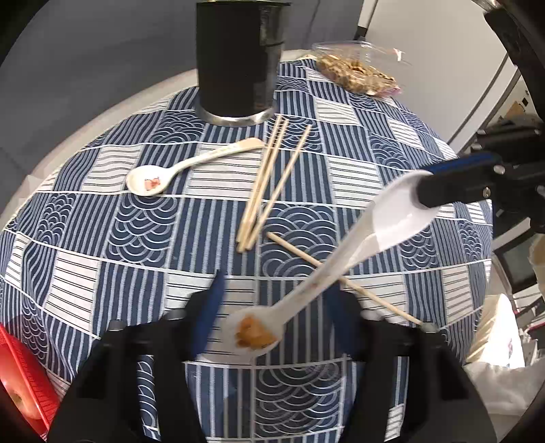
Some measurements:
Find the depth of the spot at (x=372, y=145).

10.5 in.

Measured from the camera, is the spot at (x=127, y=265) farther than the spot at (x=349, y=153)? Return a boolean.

False

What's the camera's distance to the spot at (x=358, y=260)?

3.6 in.

